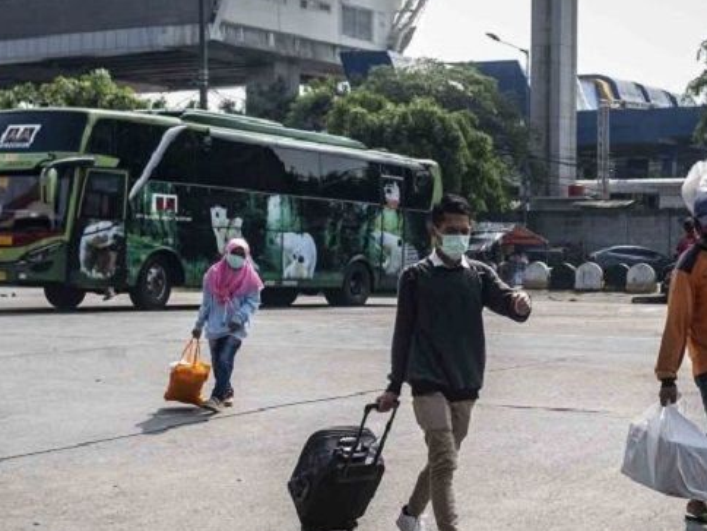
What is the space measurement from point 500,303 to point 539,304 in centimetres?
2922

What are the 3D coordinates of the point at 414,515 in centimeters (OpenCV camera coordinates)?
(30, 123, 703)

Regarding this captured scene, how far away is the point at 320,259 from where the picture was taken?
3323 cm

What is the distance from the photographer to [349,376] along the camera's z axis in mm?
14948

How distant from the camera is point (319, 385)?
1404 cm

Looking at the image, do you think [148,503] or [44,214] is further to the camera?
[44,214]

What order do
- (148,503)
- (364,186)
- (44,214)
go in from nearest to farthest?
(148,503) → (44,214) → (364,186)

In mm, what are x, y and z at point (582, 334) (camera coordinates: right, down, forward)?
(3522, 1058, 21954)

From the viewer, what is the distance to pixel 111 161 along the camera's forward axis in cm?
2741

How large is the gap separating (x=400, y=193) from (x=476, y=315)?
29330 millimetres

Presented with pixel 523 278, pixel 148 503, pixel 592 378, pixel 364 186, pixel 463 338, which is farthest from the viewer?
pixel 523 278

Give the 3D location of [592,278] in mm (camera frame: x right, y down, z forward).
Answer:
(7766, 427, 46345)

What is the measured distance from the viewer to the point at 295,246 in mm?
32375

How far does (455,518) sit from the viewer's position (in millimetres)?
6608

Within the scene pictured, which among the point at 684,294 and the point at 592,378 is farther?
the point at 592,378

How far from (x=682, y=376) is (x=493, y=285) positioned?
868 cm

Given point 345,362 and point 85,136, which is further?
point 85,136

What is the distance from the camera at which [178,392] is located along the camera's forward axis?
38.9 feet

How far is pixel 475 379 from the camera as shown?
6.81 meters

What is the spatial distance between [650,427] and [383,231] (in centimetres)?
2844

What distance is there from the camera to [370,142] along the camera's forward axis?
189 ft

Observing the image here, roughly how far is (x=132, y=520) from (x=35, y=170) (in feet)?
65.3

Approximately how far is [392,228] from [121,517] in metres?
28.0
